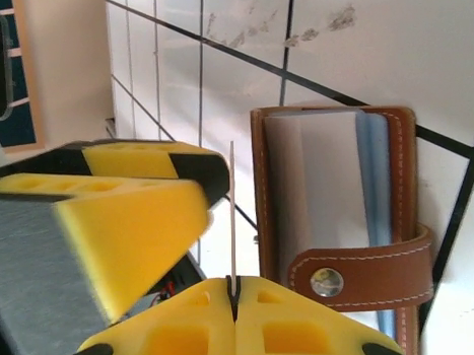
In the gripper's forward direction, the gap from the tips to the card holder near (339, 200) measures 59 millimetres.
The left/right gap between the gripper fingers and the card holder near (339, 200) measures 40 millimetres right.
